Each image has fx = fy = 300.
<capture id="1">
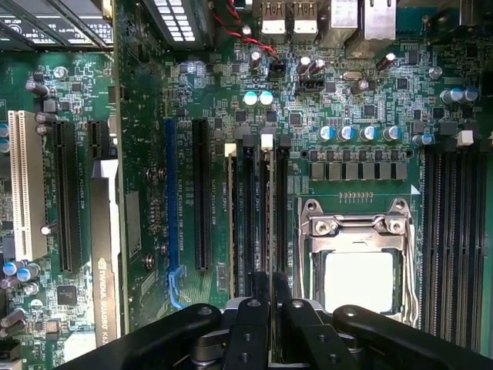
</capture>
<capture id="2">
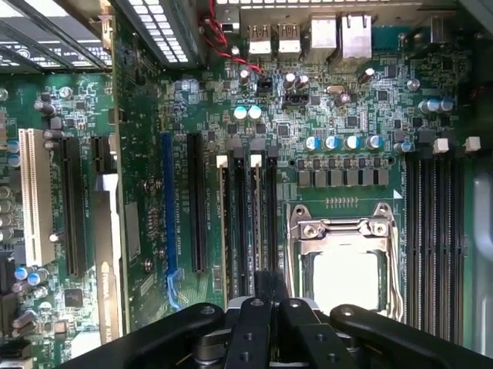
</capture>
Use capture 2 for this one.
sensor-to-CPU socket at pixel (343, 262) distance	7.8 inches
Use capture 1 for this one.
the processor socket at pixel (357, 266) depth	7.3 inches
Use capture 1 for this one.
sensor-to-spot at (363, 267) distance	7.3 inches
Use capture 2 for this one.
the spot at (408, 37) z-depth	7.6 inches
